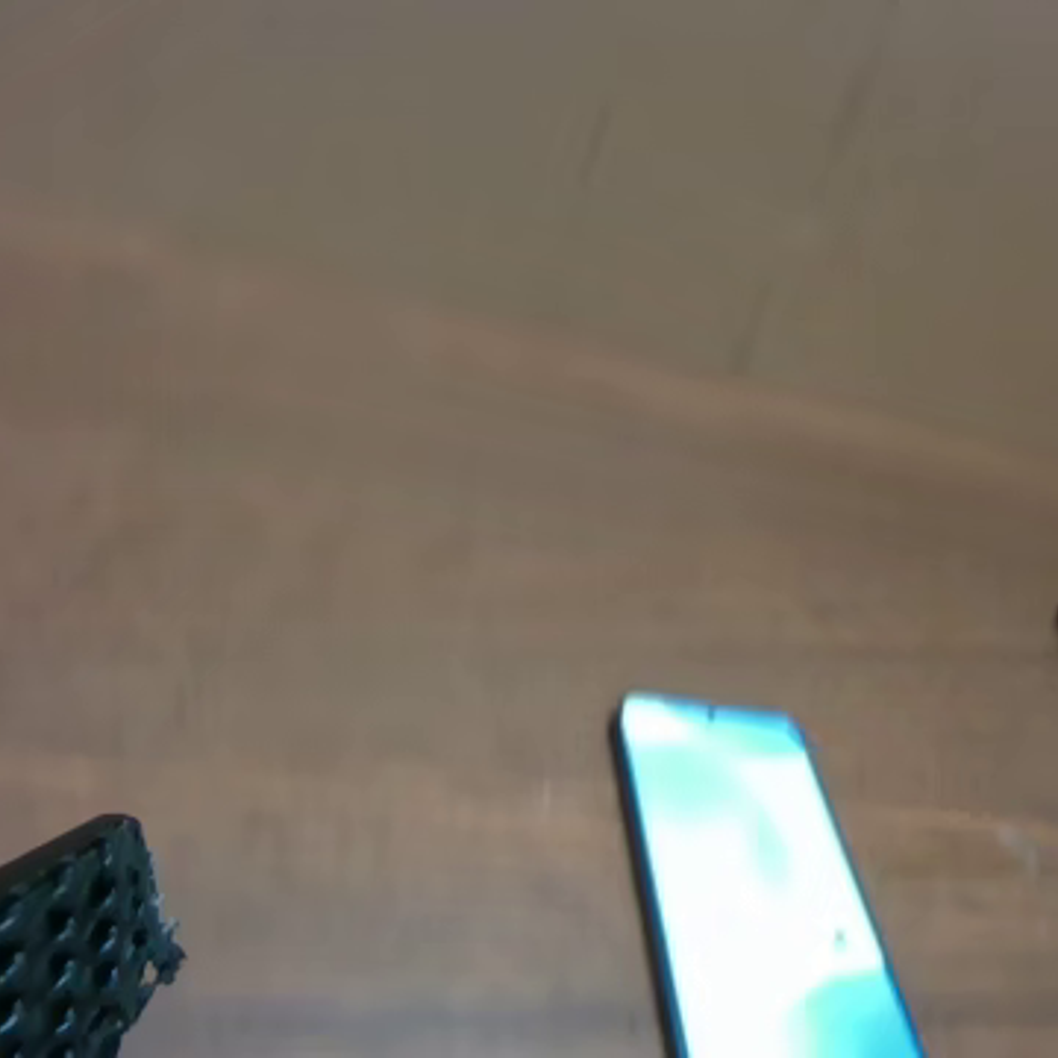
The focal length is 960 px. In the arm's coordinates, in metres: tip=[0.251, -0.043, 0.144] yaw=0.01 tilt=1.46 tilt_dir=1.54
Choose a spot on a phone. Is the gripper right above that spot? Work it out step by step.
Phone: pixel (777, 985)
Going straight down, the gripper lands: below the picture
Error right in the picture ≈ 0.105 m
Error up in the picture ≈ 0.097 m
Picture right, in the arm's axes = (cos(yaw), sin(yaw)) = (cos(0.01), sin(0.01)) = (1.000, 0.010)
Picture up, in the arm's axes = (-sin(yaw), cos(yaw)) = (-0.010, 1.000)
Move = error right · picture right + error up · picture up = 0.105 · (1.000, 0.010) + 0.097 · (-0.010, 1.000) = (0.104, 0.098) m
Target = tip + move = (0.251, -0.043) + (0.104, 0.098) = (0.355, 0.055) m
Length of the move = √(0.104² + 0.098²) = 0.143 m
Lined up (within 0.02 m)? 0.143 ≥ 0.02, so no
